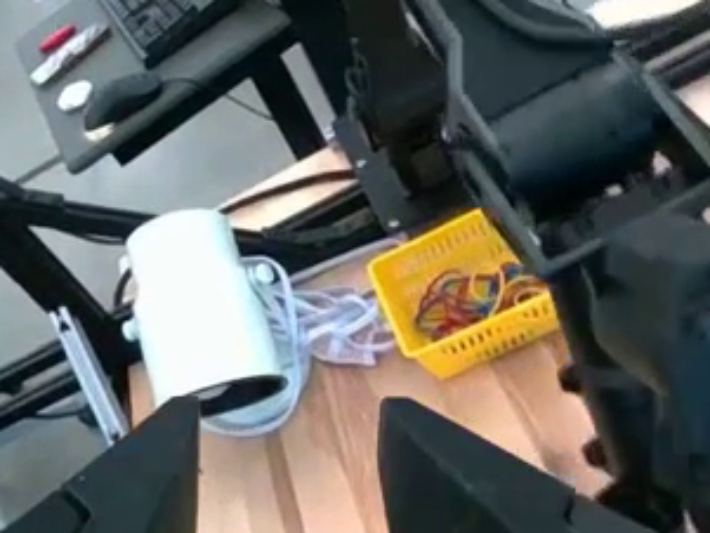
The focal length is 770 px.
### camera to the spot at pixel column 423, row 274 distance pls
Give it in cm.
Roughly 67.1 cm from the viewpoint.

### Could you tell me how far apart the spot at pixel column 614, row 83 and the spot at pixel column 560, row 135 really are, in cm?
2.9 cm or so.

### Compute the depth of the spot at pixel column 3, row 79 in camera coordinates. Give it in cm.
The spot at pixel column 3, row 79 sits about 364.8 cm away.

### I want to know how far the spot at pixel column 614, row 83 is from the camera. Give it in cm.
Somewhere near 32.0 cm.

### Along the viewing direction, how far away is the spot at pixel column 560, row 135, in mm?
316 mm from the camera.

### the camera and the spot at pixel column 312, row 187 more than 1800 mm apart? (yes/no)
No.

